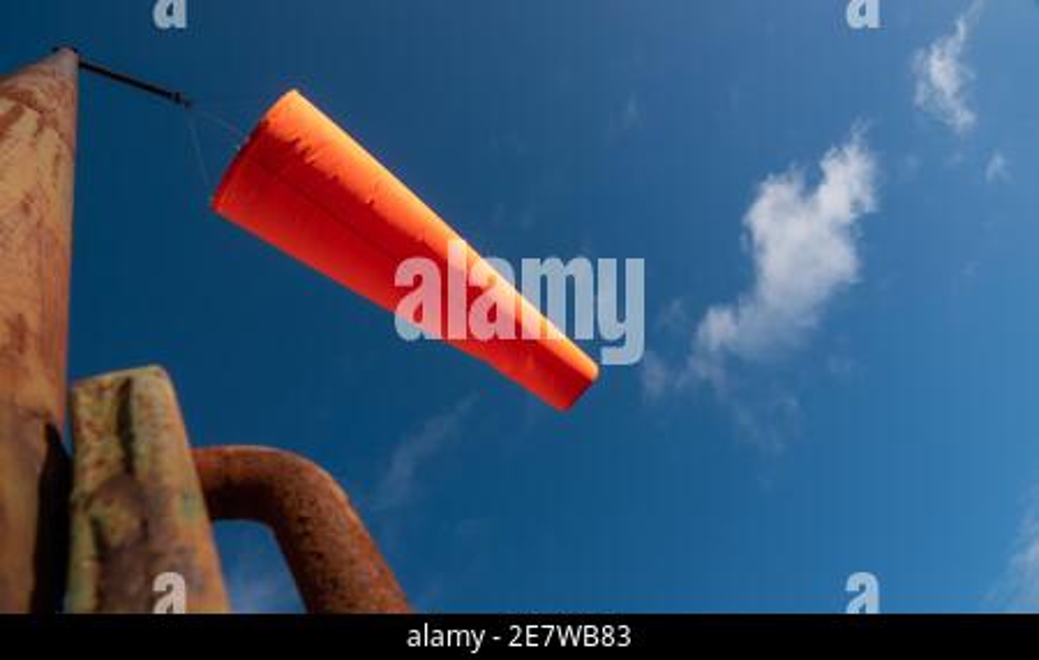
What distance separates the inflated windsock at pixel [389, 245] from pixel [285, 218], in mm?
Straight line: 328 mm.
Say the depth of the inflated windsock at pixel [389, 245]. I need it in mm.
3238 mm from the camera.
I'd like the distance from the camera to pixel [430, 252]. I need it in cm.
I'd estimate 326.8 cm.
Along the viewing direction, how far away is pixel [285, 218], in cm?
Around 327.8 cm.
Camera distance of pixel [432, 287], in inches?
Looks like 132.1 in.
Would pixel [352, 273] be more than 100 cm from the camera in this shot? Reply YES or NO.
YES
